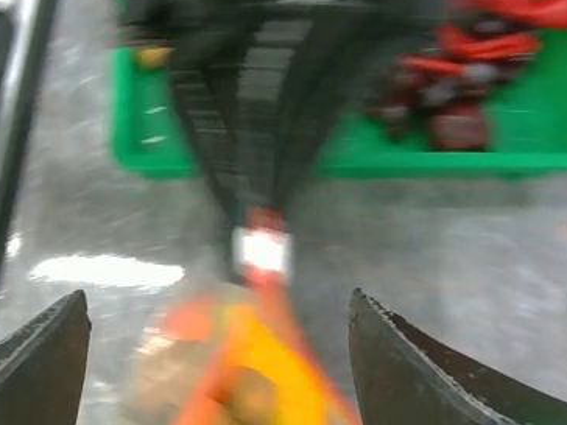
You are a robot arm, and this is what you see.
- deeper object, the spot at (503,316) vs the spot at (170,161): the spot at (503,316)
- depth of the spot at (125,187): 46 cm
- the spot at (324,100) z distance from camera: 18 cm
